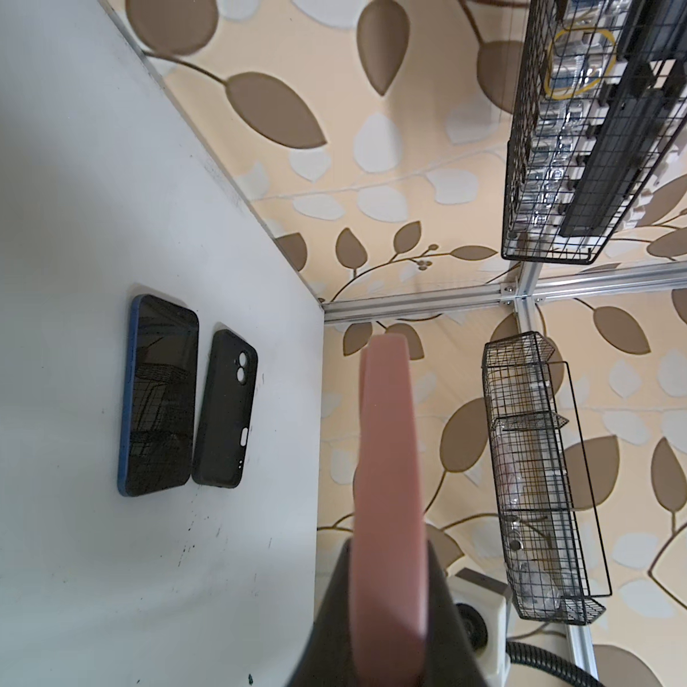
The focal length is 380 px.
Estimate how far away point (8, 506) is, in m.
0.211
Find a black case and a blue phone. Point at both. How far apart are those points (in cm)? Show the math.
Black case: pixel (226, 410), depth ≈ 41.1 cm
Blue phone: pixel (158, 398), depth ≈ 31.7 cm
Difference across the image ≈ 3.0 cm
Depth difference = 41.1 − 31.7 = 9.4 cm
Straight-line distance = √(difference across the image² + depth difference²) = √(3.0² + 9.4²) = 9.9 cm
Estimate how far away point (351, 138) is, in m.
0.466
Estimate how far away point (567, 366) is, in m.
0.725
